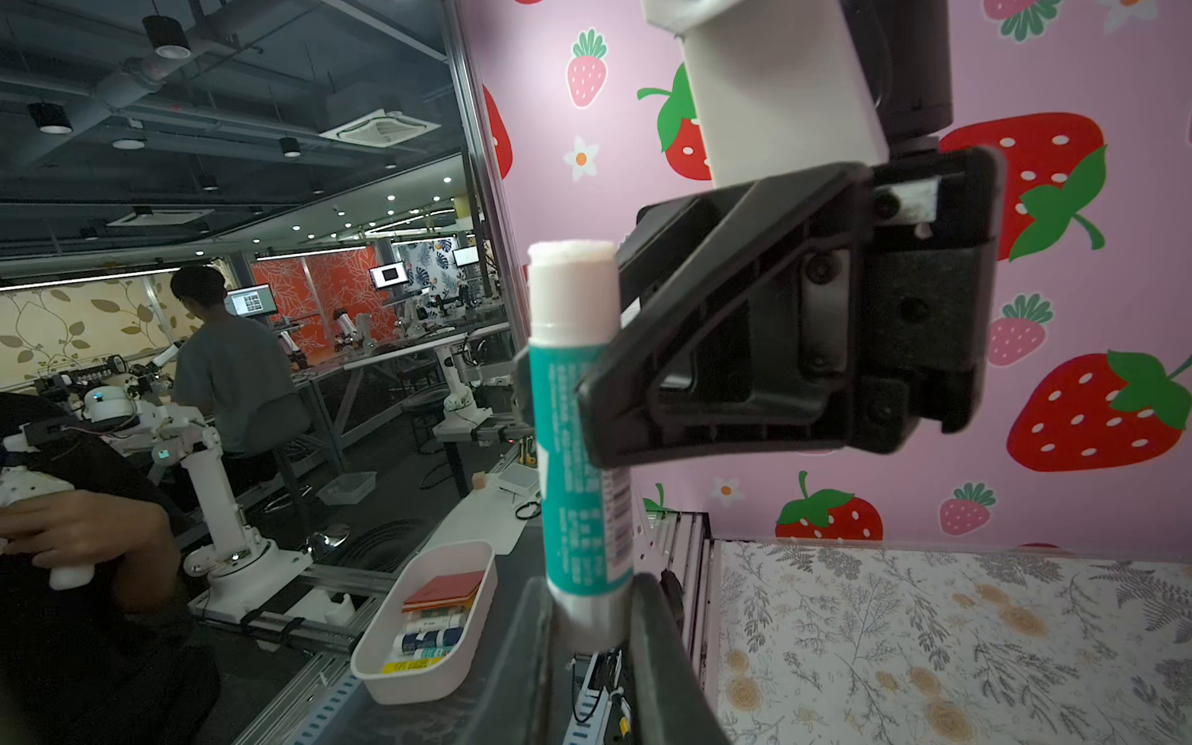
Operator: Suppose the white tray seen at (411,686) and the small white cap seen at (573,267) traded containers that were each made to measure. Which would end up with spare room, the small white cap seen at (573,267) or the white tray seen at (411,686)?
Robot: the small white cap
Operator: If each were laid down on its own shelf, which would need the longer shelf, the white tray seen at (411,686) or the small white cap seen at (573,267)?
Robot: the white tray
